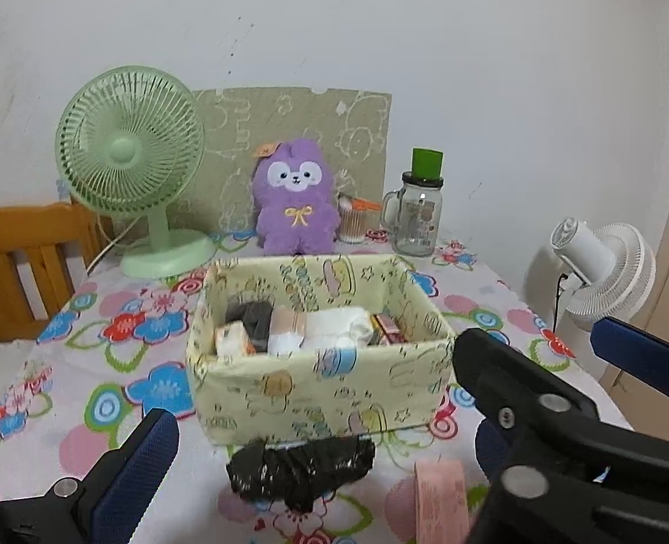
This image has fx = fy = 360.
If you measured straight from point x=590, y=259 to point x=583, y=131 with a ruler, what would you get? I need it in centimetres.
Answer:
34.6
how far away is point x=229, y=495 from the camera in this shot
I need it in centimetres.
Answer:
22.2
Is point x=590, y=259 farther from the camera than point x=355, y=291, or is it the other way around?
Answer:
point x=590, y=259
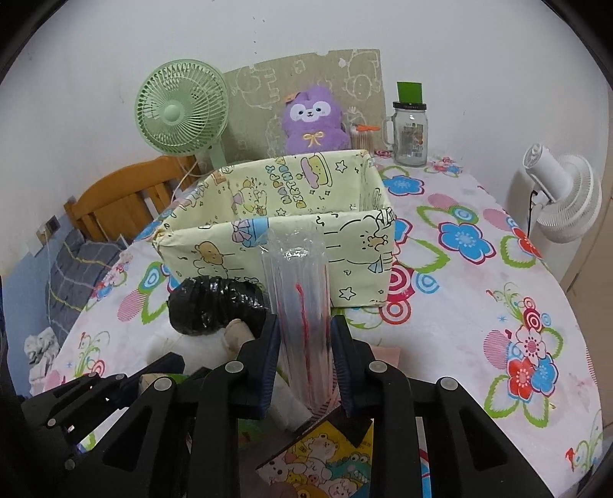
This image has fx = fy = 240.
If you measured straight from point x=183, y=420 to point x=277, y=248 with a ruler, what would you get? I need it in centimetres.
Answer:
7.8
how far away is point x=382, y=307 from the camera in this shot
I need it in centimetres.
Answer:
20.3
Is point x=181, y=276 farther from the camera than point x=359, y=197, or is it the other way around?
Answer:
point x=359, y=197
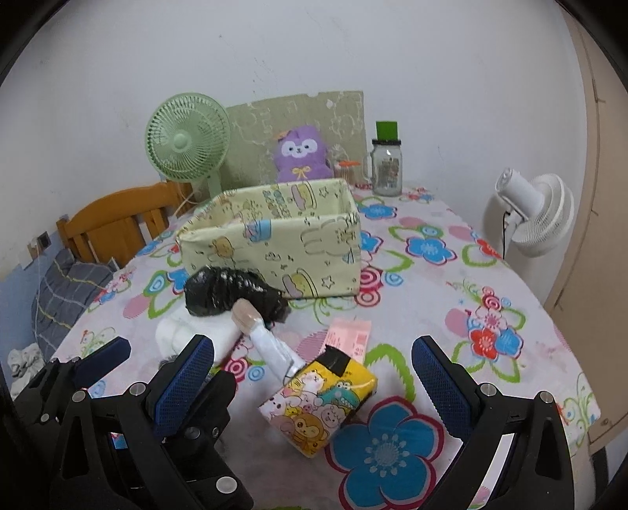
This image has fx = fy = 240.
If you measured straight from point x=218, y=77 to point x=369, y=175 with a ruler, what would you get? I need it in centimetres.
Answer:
55.1
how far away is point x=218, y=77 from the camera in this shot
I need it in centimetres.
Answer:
50.5
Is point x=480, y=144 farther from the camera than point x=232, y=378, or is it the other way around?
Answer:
point x=480, y=144
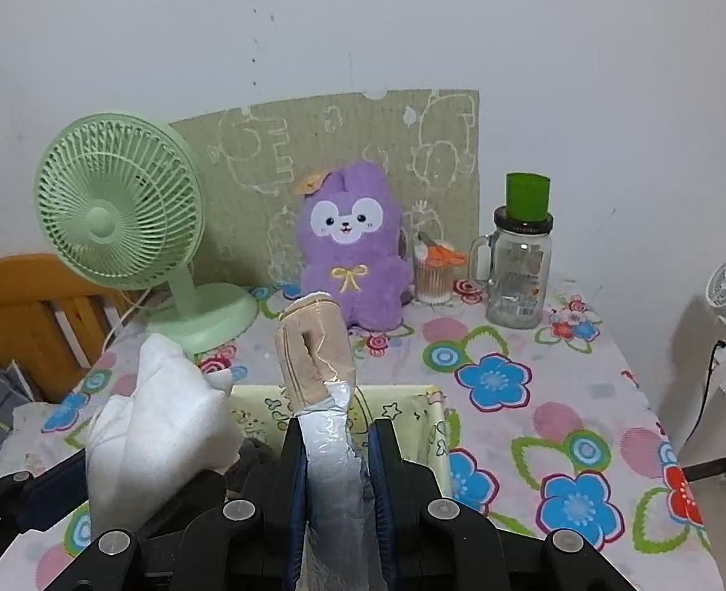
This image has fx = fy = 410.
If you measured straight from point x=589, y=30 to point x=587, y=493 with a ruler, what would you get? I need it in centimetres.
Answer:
57.4
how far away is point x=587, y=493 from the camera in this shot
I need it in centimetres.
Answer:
27.6
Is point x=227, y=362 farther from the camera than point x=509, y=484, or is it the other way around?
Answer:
point x=227, y=362
